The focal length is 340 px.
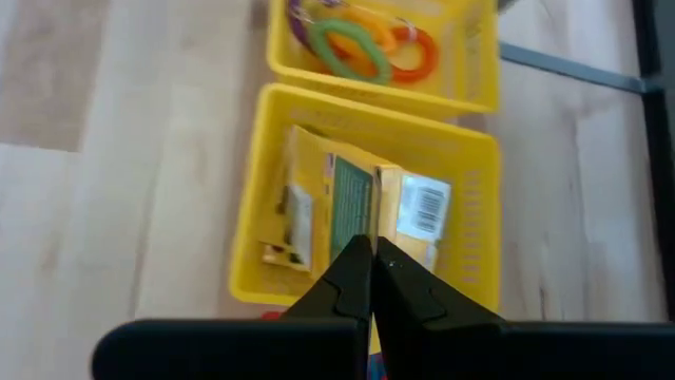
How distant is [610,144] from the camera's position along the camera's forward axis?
0.332 m

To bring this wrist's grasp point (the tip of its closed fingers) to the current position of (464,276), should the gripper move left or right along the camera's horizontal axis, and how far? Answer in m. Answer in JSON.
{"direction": "right", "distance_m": 0.070}

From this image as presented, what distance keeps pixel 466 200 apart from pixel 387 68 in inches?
4.02

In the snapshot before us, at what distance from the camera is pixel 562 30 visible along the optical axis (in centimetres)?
34.0

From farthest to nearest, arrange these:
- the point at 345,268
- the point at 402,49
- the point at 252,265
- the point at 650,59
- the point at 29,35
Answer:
1. the point at 650,59
2. the point at 402,49
3. the point at 29,35
4. the point at 252,265
5. the point at 345,268

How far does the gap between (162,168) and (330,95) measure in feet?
0.373

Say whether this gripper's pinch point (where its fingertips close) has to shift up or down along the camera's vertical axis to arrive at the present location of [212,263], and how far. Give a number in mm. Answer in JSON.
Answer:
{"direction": "down", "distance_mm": 27}

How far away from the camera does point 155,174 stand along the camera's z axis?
211 mm

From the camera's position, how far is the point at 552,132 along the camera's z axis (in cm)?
31.3

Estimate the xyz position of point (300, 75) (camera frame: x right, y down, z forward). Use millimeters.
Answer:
(-21, -63, 186)

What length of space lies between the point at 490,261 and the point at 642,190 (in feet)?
0.818

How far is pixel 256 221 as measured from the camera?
184 millimetres

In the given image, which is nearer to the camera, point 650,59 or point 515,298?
point 515,298

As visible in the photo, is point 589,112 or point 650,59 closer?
point 589,112

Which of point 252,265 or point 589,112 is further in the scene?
point 589,112

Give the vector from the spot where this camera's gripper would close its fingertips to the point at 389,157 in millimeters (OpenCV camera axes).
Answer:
(26, -42, 130)

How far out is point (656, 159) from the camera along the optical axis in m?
0.348

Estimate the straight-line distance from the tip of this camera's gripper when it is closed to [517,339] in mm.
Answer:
75

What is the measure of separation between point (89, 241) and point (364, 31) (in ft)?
0.677

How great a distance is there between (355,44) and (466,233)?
14.3 centimetres

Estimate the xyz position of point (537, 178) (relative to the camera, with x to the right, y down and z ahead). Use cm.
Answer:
(17.5, -1.1, 29.9)

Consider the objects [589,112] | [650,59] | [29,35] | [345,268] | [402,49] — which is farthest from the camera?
[650,59]

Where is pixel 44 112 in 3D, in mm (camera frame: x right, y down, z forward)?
(-172, -46, 199)

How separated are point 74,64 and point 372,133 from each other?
188 mm

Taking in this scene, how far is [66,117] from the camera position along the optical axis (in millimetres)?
202

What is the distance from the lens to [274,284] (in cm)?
18.4

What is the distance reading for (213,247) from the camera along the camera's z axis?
8.43 inches
